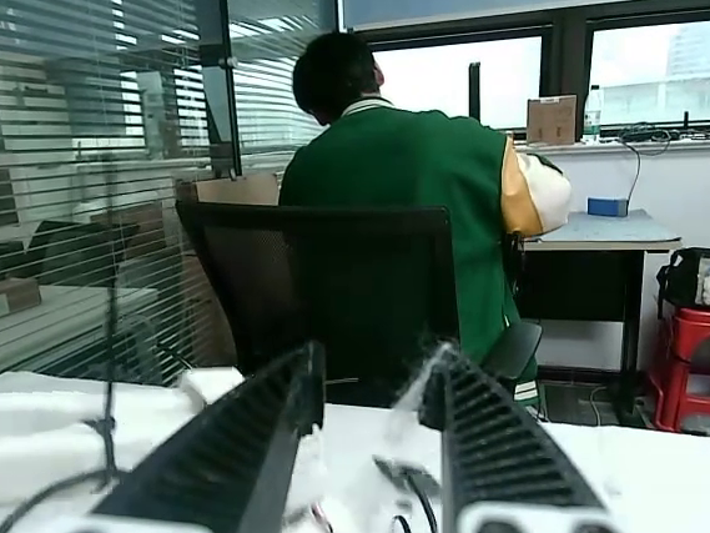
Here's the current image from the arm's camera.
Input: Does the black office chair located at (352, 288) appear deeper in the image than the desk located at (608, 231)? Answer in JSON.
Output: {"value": false}
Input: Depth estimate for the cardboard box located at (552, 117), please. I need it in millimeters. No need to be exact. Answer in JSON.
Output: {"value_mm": 1945}
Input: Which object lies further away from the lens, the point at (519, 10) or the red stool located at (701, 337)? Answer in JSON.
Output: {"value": "point at (519, 10)"}
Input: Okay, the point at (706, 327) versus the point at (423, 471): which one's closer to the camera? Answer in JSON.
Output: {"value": "point at (423, 471)"}
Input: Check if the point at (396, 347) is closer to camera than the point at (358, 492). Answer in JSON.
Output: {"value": false}
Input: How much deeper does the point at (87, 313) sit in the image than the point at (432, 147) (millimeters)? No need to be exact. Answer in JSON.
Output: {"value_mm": 236}
